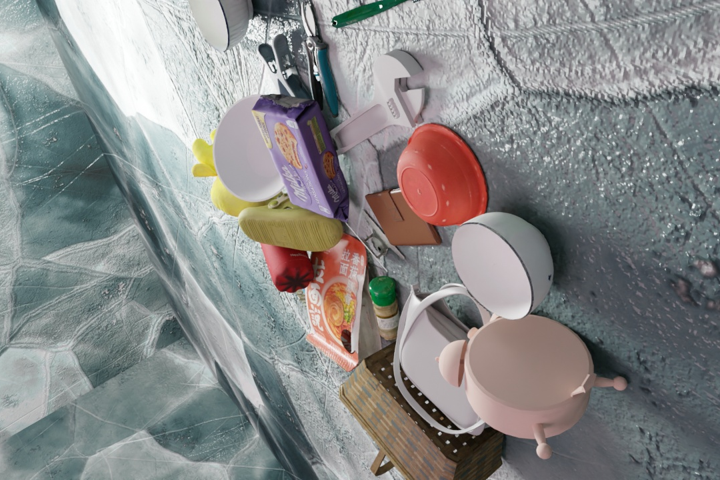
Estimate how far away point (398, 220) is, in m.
0.82
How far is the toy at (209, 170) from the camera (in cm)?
109.6
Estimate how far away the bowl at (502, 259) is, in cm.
63.6
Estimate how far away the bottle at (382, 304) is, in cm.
97.6
